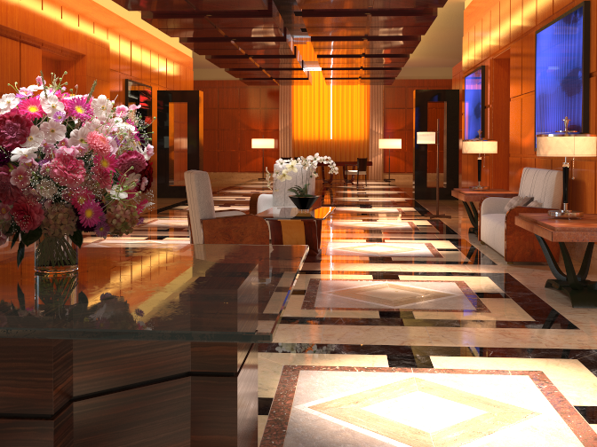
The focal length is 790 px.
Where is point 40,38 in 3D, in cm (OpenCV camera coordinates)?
(-373, -267, 1117)

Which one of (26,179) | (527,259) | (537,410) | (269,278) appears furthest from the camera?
(527,259)

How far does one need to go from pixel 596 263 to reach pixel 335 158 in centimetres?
2204

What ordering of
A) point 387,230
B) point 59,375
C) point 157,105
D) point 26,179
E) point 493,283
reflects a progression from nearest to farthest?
point 59,375 → point 26,179 → point 493,283 → point 387,230 → point 157,105

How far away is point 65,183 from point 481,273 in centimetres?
559

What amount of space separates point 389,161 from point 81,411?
27037 millimetres

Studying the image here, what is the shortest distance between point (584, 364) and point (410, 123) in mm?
25343

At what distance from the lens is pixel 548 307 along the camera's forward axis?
5.82 m

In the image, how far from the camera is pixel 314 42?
1546cm

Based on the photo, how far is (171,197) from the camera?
59.7ft

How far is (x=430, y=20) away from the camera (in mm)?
12858

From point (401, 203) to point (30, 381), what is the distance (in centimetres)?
1496

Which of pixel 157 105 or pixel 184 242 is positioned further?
pixel 157 105

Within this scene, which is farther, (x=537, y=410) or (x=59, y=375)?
(x=537, y=410)

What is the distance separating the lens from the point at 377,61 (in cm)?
1895

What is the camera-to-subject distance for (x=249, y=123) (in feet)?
96.7

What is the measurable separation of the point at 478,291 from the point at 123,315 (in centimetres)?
490

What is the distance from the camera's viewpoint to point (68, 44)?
12314 mm

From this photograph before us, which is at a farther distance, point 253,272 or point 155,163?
point 155,163

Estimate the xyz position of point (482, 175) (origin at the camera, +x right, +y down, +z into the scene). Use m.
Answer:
(3.18, -0.84, 13.58)

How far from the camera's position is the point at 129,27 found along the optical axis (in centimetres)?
1629

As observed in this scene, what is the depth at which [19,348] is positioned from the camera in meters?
1.96

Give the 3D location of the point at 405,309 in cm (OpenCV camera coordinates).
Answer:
(77, 61, 573)
